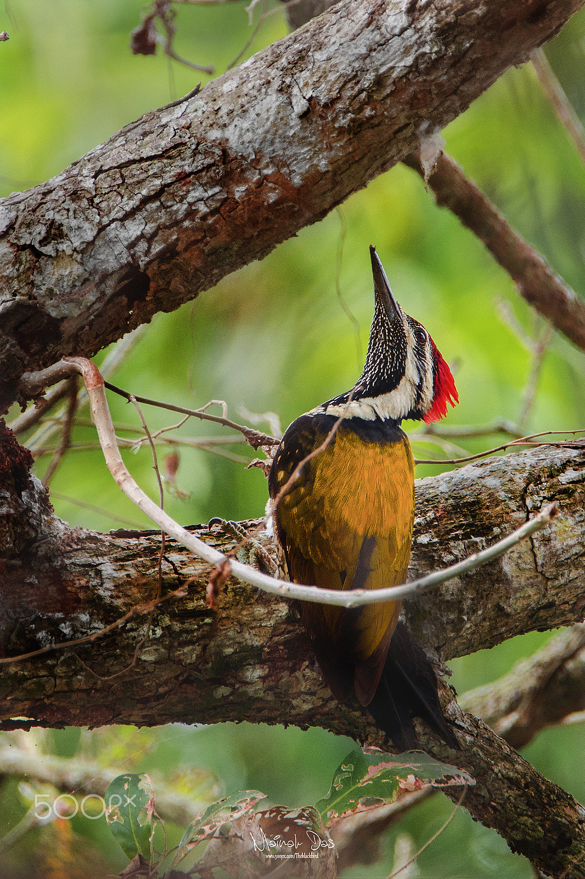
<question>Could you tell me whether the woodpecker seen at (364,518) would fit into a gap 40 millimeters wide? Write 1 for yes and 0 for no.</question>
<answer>0</answer>
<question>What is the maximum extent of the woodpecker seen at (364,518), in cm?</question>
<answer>25.8 centimeters</answer>
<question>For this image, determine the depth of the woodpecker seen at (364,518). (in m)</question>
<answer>0.390 meters</answer>
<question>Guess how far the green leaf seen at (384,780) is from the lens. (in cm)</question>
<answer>36.9 centimeters</answer>
